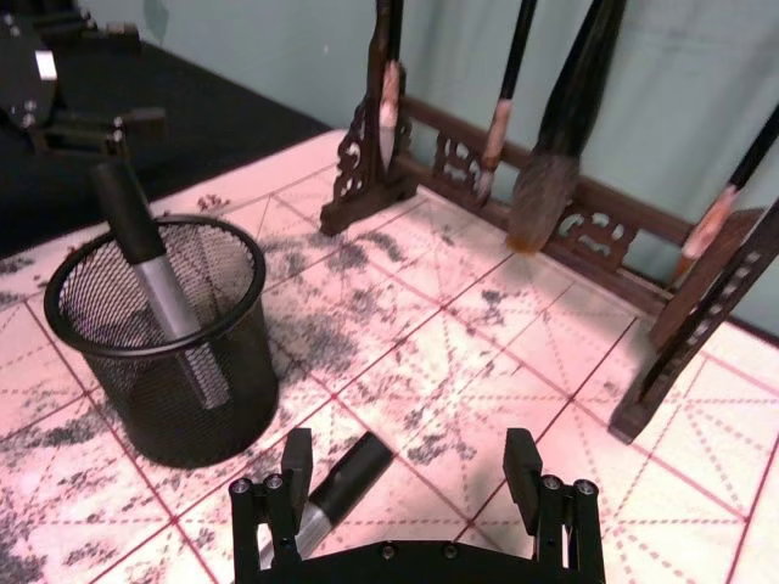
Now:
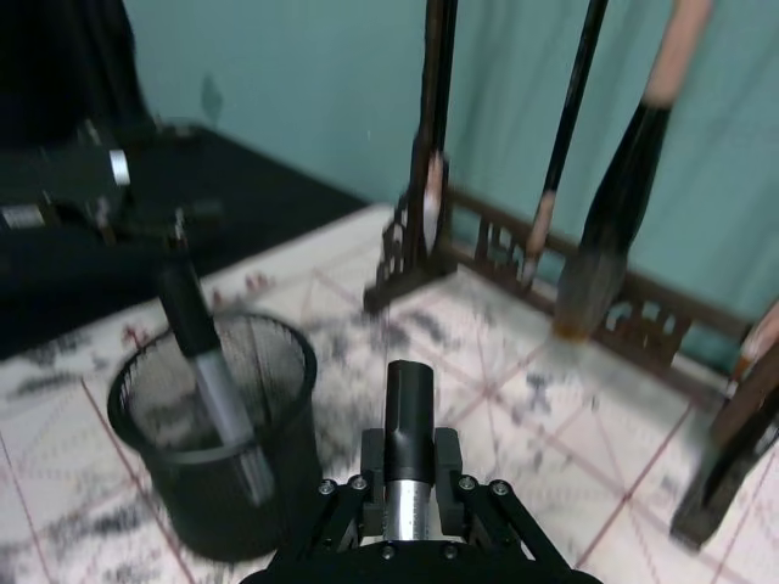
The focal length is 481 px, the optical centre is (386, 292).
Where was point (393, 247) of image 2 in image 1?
[350, 161]
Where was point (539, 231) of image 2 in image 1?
[495, 141]
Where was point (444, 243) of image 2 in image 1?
[402, 160]
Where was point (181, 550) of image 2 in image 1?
[138, 457]
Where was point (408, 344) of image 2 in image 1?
[365, 264]
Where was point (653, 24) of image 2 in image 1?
out of view
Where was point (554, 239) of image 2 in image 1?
[509, 150]
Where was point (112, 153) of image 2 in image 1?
[36, 50]
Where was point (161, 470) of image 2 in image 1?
[106, 370]
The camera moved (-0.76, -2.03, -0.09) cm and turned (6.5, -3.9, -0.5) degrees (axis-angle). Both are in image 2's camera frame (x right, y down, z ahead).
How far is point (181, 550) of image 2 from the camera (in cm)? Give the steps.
Same point in image 1: (138, 457)
Lens distortion: small
Corrected for the turn = (138, 457) rotated by (-6.5, 3.9, 0.5) degrees = (166, 512)
Shift in y = 512 - 550 = -38 px
Pixels from centre = 512 - 292 = 220 px
Depth = (focal length × move down - pixels from centre × move ahead) / shift = (481 × (-2.03) - 220 × (-0.09)) / (-38) = (-976.43 - (-19.8)) / (-38) = -956.63 / (-38) = 25.2 cm
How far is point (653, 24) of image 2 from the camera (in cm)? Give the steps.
Same point in image 1: out of view, so can't triangulate
Depth by eye ≈ 30.6 cm
